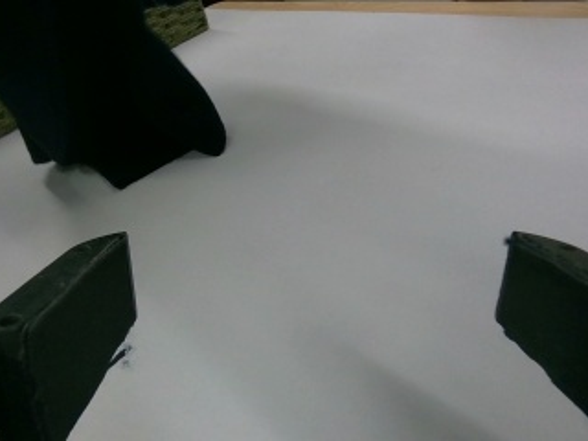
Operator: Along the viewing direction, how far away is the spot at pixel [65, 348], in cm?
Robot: 6.5 cm
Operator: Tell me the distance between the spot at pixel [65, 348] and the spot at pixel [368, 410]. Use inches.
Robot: 4.2 in
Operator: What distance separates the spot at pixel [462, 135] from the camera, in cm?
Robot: 24.4 cm
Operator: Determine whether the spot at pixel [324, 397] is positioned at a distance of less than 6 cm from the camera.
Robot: no
